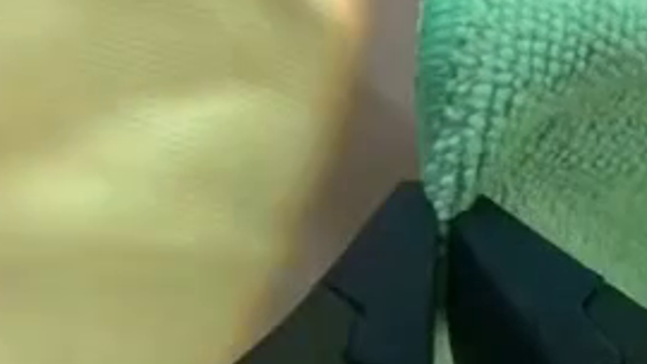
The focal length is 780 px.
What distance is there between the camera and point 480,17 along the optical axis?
102 millimetres

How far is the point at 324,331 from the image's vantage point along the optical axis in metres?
0.07

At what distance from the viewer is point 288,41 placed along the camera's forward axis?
14.2 cm

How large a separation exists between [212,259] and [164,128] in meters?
0.03

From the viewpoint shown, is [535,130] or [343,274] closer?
[343,274]

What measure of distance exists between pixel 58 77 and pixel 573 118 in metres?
0.09

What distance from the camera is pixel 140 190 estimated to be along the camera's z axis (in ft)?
0.50

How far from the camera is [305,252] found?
0.16 metres

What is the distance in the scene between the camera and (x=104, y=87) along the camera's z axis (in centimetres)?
14.6

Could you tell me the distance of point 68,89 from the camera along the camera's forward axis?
146 mm

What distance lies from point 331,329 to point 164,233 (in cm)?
9.2

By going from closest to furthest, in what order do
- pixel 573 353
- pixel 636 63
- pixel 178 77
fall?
pixel 573 353 → pixel 636 63 → pixel 178 77

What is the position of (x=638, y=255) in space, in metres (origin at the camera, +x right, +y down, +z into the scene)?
(0.056, 0.013, 0.137)

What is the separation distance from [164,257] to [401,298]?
0.09 metres

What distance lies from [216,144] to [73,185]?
0.03m

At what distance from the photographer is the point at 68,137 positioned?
149mm

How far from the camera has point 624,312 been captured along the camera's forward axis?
0.07m

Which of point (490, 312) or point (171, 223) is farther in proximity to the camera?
point (171, 223)

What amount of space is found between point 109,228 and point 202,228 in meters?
0.02

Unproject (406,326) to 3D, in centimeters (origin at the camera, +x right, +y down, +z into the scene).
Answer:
(0.7, 1.2, 6.8)

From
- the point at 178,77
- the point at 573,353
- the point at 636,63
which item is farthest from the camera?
the point at 178,77

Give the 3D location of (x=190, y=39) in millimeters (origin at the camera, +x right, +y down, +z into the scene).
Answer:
(-24, -26, 143)

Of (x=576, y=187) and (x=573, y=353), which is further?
(x=576, y=187)
